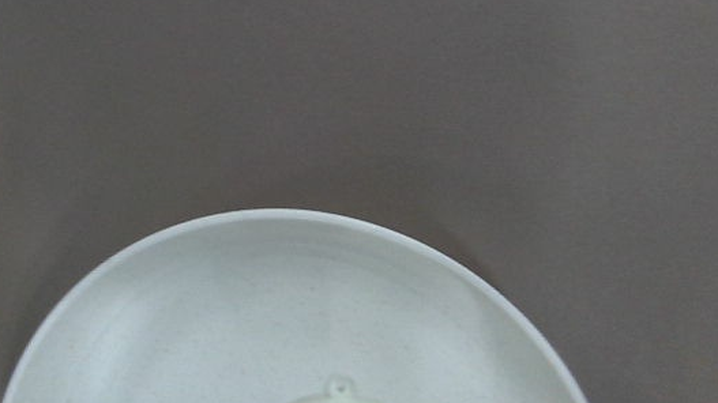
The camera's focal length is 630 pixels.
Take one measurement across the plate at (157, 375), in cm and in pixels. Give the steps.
Real size ≈ 16.3 cm
Edges: (27, 346), (549, 346)
Size in the image = 549 - 27 = 522 px
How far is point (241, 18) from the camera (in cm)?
22.3
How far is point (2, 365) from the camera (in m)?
0.238
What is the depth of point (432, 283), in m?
0.198
